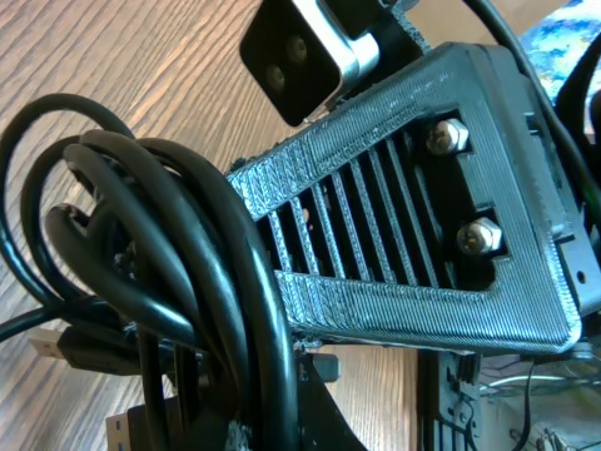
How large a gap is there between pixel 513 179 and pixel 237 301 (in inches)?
2.31

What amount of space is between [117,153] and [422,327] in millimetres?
65

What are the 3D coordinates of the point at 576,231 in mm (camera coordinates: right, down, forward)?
(59, 1, 90)

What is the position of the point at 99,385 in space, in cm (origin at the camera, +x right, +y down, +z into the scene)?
(-12.0, 9.5, 23.5)

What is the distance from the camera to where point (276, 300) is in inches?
2.54

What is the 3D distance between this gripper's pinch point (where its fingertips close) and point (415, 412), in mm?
359

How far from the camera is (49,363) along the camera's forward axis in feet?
0.729

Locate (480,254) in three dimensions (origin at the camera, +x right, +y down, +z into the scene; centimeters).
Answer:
(3.6, 0.6, 8.3)

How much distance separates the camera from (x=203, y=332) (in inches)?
2.60

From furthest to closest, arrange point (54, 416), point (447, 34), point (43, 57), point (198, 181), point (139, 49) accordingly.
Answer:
point (447, 34) → point (139, 49) → point (43, 57) → point (54, 416) → point (198, 181)

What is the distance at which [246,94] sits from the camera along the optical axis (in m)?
0.422

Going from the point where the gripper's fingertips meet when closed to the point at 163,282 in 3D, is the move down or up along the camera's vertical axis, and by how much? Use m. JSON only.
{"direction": "up", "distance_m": 0.024}

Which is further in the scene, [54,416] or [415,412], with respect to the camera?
[415,412]

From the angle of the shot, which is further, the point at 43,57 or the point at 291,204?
the point at 43,57

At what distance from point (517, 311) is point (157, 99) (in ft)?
1.104

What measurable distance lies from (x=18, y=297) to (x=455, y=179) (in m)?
0.245

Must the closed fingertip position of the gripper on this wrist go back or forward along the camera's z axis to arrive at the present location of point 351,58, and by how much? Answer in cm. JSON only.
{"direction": "forward", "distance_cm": 3.3}

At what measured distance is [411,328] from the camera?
75 mm

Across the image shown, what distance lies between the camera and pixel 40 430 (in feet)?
0.685

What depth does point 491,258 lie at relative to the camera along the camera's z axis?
0.267ft

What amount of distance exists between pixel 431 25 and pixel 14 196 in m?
0.721

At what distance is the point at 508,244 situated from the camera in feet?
0.262

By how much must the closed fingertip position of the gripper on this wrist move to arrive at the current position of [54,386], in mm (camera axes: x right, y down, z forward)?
(-133, 57, 125)

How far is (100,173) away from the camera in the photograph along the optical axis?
71 millimetres

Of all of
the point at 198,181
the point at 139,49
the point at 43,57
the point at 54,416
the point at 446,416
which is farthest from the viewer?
the point at 446,416

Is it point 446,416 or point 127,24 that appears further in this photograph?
point 446,416

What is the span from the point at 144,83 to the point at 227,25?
0.152 metres
